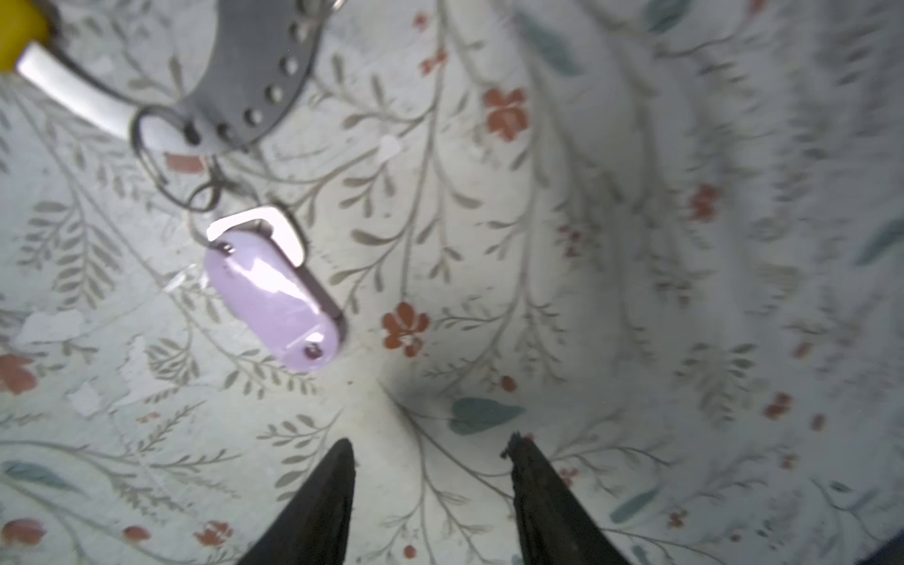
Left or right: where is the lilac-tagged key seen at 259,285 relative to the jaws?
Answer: Left.
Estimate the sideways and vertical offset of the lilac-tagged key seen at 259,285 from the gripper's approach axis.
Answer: Left by 5.3 cm / up by 4.0 cm.
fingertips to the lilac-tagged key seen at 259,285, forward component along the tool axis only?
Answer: 2.6 cm.
